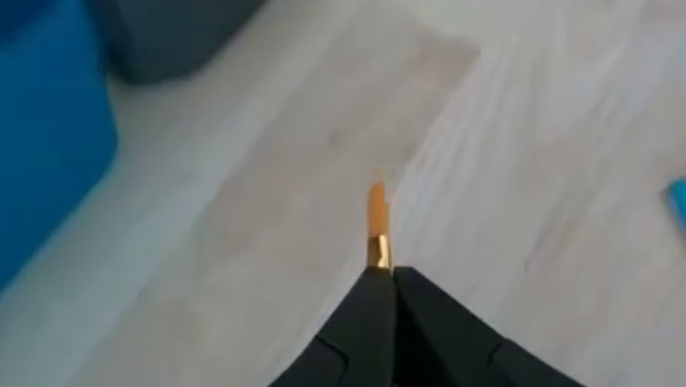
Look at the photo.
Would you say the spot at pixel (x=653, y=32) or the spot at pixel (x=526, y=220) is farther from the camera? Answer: The spot at pixel (x=653, y=32).
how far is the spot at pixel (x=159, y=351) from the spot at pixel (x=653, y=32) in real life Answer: 20.8cm.
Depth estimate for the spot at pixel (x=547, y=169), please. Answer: 18.6cm.
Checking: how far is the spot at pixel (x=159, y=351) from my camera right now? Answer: 15.5cm.
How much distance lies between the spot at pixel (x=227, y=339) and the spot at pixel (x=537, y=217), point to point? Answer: 10.1cm.
